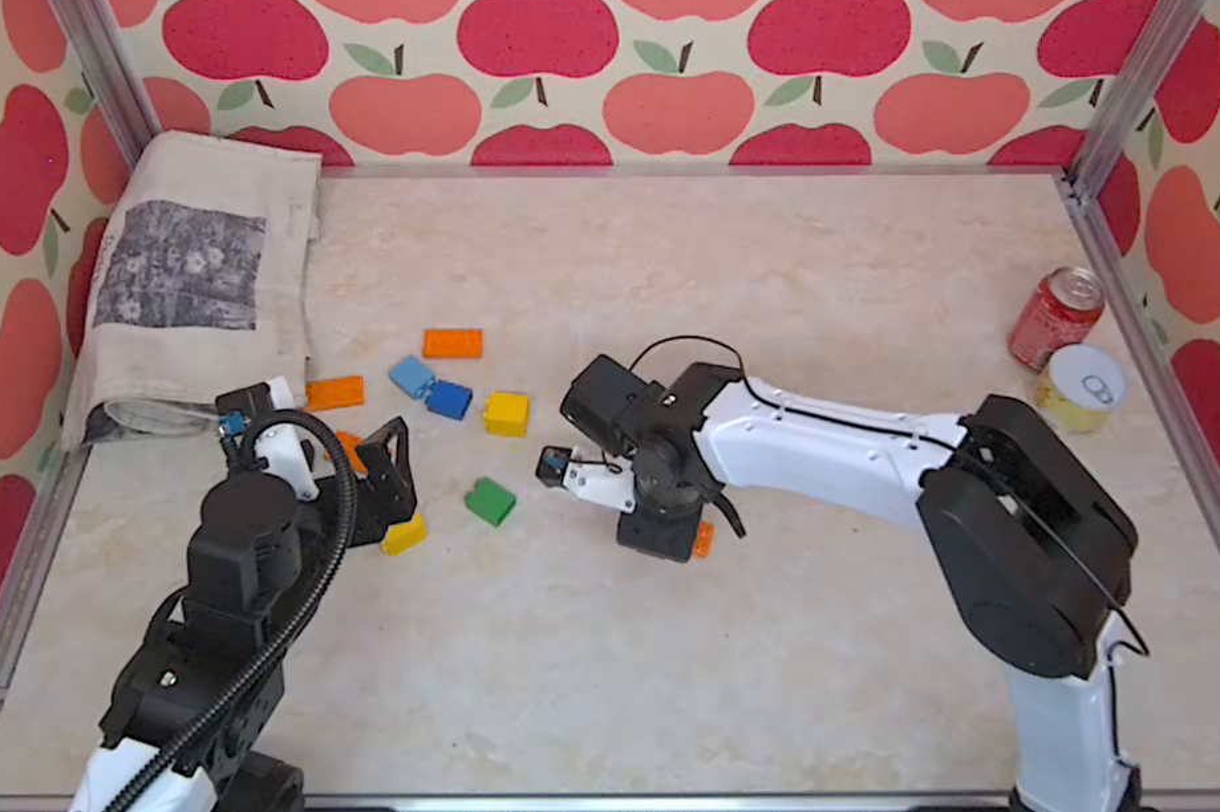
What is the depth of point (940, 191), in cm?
122.8
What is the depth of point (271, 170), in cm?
117.4
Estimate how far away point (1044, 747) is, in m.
0.606
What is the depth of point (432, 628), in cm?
87.7
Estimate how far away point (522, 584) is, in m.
0.897
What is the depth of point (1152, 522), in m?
0.933
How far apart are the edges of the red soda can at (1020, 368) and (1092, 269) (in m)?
0.127
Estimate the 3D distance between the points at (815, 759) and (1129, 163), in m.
0.825
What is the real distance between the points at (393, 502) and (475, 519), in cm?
23.5
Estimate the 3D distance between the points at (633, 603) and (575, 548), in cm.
7.4
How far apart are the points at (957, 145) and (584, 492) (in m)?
0.718
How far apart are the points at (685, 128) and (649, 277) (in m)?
0.219
